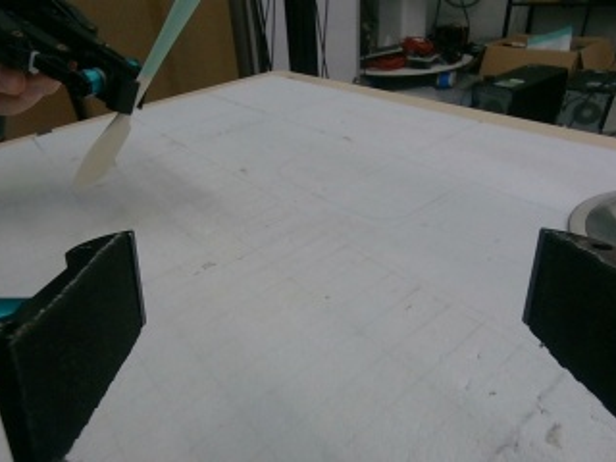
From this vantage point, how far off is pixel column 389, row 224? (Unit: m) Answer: 0.295
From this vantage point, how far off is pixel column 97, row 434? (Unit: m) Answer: 0.173
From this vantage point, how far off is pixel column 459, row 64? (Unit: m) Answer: 2.940
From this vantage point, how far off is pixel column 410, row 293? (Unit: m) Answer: 0.233
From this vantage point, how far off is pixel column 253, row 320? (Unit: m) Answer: 0.224
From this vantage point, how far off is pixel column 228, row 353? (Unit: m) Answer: 0.207
